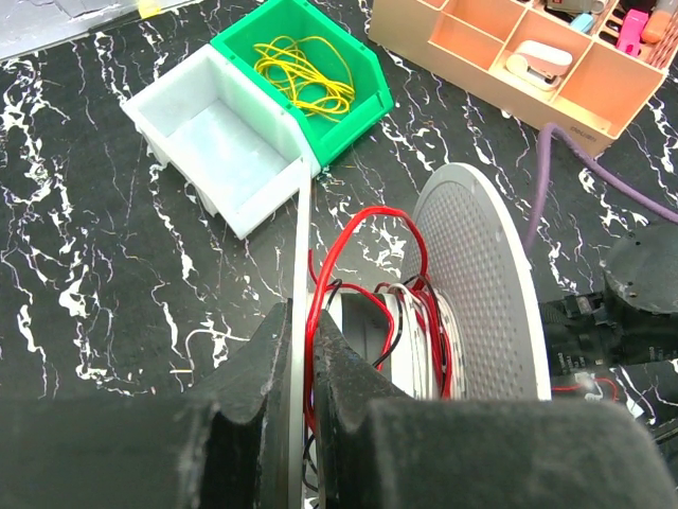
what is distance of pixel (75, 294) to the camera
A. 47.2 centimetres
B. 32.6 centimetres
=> A.
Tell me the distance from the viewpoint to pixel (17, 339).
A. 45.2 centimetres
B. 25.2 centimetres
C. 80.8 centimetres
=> A.
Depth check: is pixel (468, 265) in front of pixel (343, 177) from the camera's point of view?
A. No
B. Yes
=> B.
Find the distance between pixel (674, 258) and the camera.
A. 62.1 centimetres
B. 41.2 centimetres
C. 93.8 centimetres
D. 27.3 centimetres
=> D.
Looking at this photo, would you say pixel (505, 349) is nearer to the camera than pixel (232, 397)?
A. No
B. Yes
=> A.
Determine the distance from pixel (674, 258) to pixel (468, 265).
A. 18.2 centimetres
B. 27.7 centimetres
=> A.
